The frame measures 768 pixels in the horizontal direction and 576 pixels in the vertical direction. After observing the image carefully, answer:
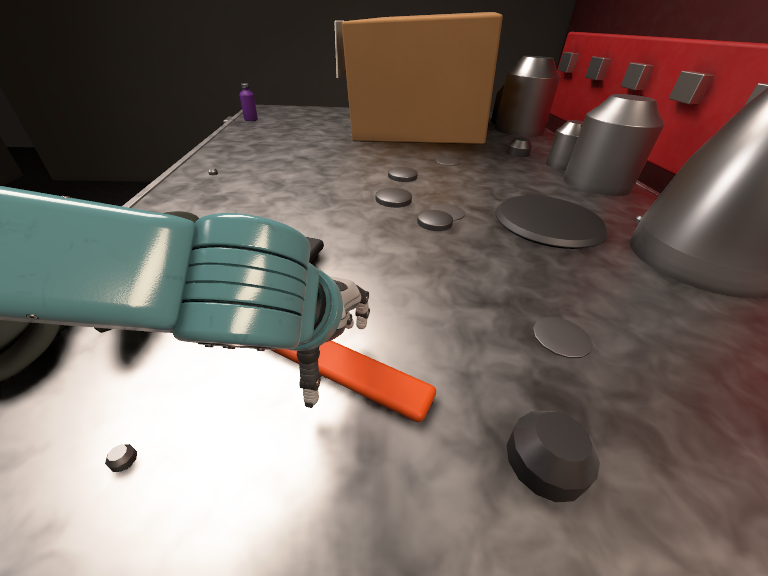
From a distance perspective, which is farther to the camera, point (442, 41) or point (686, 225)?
point (442, 41)

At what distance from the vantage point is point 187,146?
2.862 m

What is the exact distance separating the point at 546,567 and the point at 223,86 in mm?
3220

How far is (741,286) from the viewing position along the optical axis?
1.885ft

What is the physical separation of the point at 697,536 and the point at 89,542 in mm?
518

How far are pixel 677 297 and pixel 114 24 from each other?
11.307 ft

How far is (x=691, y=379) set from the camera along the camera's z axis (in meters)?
0.443

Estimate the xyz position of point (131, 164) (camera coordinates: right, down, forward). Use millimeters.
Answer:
(-2134, -1044, 2919)

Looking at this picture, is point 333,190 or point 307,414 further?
point 333,190

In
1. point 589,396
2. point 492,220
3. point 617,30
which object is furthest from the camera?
point 617,30

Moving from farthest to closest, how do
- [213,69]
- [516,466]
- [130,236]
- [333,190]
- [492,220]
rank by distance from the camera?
[213,69], [333,190], [492,220], [516,466], [130,236]

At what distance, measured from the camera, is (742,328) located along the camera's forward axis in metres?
0.525

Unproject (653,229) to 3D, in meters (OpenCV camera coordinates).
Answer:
(0.504, -0.109, 0.646)

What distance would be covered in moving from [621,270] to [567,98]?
1.250 m

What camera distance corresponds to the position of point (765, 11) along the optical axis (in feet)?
4.320

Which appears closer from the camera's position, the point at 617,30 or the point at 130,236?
the point at 130,236

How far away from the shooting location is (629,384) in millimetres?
433

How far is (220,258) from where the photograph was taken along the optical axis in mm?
170

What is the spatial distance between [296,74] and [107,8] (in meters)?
1.248

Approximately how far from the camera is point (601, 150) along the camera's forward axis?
0.880 meters

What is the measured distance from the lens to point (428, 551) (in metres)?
0.288

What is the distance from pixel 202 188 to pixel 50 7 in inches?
109.16

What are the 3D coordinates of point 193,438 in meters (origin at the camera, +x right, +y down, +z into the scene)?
(-0.196, 0.155, 0.356)
